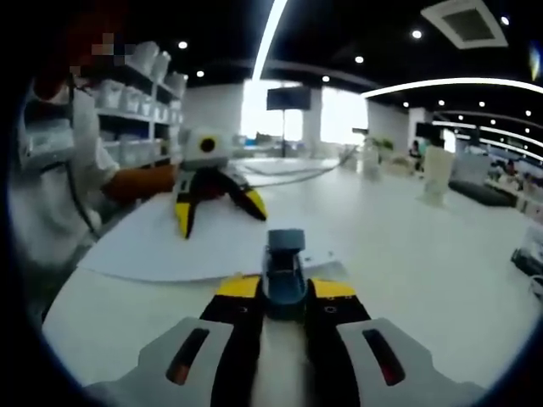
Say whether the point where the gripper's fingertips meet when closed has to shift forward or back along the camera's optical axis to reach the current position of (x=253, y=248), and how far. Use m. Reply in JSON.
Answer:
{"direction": "forward", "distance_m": 0.051}

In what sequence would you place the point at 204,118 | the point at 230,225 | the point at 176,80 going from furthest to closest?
1. the point at 204,118
2. the point at 176,80
3. the point at 230,225

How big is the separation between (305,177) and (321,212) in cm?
27.1

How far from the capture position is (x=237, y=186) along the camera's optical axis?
25.7cm

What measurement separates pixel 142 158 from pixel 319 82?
4.556 m

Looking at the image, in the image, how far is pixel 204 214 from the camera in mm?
256

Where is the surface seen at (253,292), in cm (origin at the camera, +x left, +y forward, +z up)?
(1.5, 8.6, -5.1)

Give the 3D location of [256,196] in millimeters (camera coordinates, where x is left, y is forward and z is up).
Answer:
(35, 251, 2)

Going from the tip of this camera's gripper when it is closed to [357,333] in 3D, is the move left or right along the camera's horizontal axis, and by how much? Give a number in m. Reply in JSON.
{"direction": "right", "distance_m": 0.018}

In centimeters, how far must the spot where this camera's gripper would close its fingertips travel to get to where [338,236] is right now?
9.6

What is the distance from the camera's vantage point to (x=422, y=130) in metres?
2.926

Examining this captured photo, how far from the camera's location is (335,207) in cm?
29.6

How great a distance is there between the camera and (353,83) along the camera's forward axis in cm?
428.9

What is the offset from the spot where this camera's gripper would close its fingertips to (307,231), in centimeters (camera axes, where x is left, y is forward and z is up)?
(-2.0, 9.0, 1.4)

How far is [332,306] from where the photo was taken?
74 millimetres

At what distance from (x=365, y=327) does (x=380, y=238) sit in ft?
0.542

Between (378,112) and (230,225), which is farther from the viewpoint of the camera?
(378,112)

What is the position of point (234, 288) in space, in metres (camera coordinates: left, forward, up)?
(0.026, 0.089, -0.051)

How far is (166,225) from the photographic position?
0.692ft

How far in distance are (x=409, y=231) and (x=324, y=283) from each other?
190mm

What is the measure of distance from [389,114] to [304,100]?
4.352 m

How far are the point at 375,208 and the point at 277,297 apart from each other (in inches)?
10.51

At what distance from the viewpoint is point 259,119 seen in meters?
4.218

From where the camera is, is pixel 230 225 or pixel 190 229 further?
pixel 230 225

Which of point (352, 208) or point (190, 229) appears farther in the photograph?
point (352, 208)

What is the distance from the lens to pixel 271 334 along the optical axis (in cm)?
8.6

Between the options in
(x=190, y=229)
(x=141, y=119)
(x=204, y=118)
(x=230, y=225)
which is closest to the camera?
(x=190, y=229)
